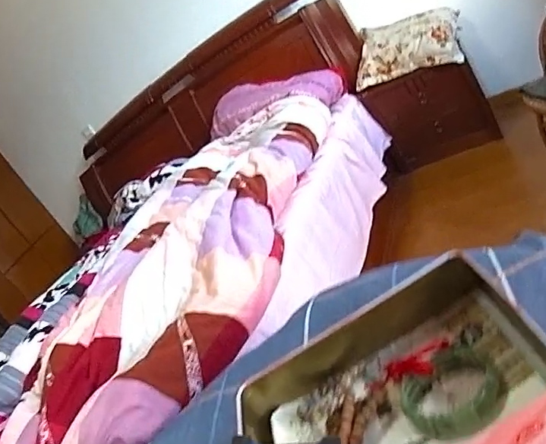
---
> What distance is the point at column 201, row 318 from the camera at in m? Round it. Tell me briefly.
I'd say 0.8 metres.
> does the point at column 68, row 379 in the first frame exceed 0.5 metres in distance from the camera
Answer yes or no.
yes
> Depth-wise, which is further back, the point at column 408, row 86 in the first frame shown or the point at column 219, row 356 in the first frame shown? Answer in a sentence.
It would be the point at column 408, row 86 in the first frame shown.
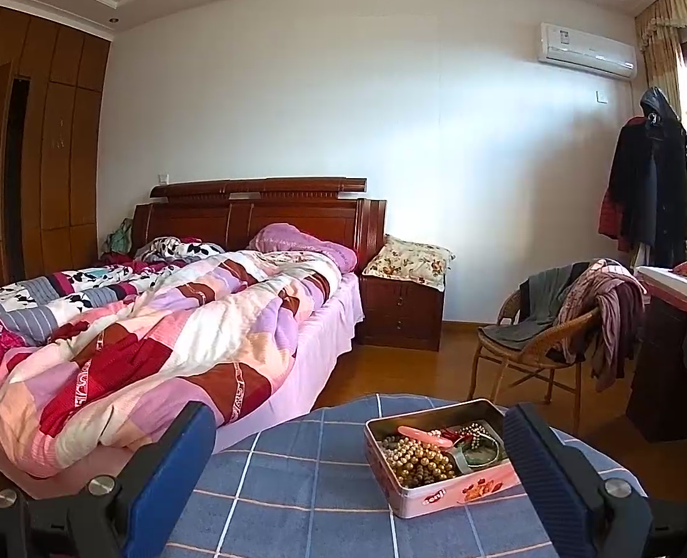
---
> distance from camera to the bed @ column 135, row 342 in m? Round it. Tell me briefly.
About 0.9 metres.
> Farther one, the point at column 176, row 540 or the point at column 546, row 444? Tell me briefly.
That would be the point at column 176, row 540.
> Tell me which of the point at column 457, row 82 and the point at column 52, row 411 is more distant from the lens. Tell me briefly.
The point at column 457, row 82 is more distant.
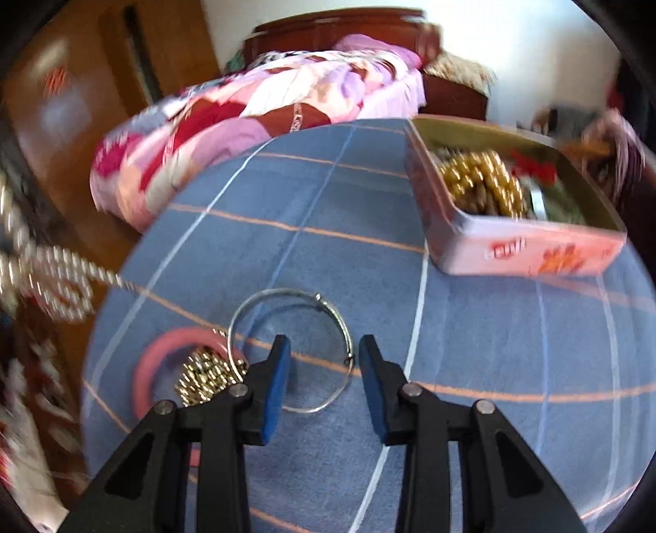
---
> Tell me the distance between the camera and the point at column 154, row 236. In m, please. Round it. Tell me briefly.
Its depth is about 0.2 metres.
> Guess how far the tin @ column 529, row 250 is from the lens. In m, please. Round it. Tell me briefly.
0.1 metres.
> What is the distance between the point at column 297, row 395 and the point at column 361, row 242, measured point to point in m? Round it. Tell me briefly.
It's about 0.1 metres.
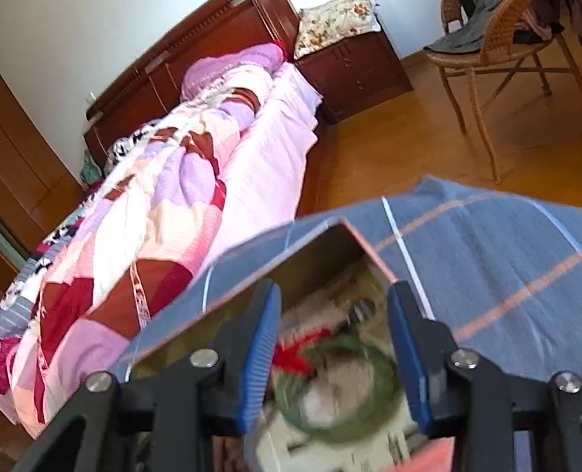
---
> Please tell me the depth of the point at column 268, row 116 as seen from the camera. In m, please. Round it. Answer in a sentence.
The camera is 1.4 metres from the point at column 268, row 116.
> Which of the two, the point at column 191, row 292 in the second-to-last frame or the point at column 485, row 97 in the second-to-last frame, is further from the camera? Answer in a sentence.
The point at column 485, row 97 in the second-to-last frame sits farther back.
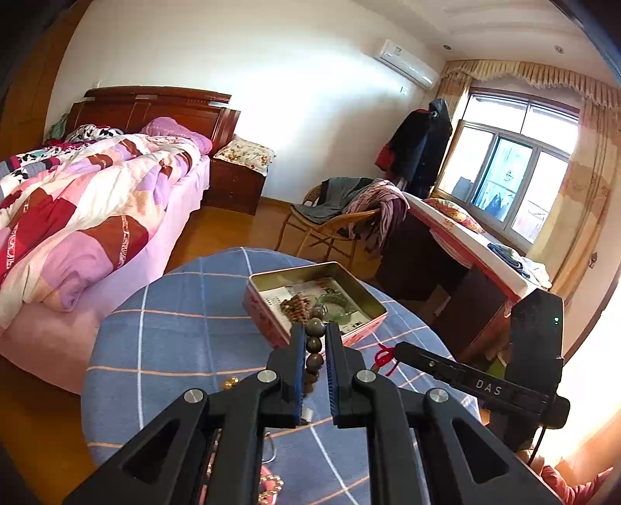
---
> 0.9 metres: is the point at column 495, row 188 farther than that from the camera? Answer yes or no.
yes
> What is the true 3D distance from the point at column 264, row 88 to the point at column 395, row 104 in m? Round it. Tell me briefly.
My estimate is 1.5 metres.
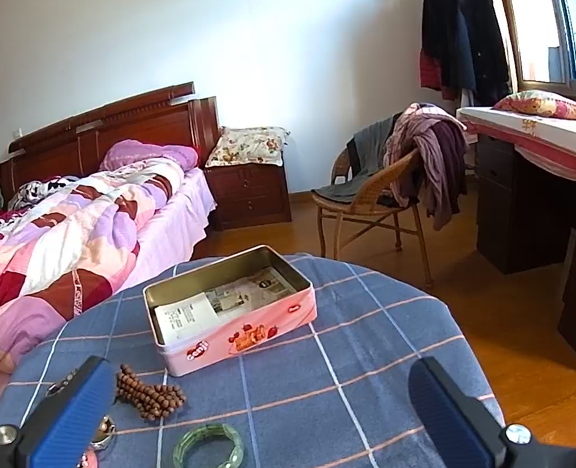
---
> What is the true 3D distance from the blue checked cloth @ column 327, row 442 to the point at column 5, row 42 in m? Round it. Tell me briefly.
About 3.7 metres.
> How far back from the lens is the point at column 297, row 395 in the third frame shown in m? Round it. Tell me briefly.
It's 0.1 metres away.
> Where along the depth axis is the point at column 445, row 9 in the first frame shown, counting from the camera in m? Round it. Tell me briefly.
It's 1.9 metres away.
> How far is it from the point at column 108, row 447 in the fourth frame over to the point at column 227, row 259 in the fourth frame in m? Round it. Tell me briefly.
0.3 metres or so.
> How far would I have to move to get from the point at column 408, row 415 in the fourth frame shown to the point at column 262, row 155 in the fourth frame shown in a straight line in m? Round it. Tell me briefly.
It's about 1.1 metres.
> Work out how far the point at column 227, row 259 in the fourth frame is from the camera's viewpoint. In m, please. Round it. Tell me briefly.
0.4 metres, roughly.
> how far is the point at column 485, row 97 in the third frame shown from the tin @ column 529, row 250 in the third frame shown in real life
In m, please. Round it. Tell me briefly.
Around 1.9 metres, point to point.
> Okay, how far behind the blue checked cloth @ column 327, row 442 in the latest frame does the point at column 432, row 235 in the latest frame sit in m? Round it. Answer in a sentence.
The point at column 432, row 235 in the latest frame is farther by 1.7 metres.
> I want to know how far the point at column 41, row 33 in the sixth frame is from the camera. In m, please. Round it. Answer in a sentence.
The point at column 41, row 33 in the sixth frame sits about 2.1 metres away.
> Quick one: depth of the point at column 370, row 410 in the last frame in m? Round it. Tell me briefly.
Around 0.3 metres.
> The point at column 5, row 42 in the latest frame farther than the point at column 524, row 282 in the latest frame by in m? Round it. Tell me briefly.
It's 0.7 metres deeper.
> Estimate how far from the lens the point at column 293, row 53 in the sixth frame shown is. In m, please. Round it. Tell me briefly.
That's 2.3 metres.
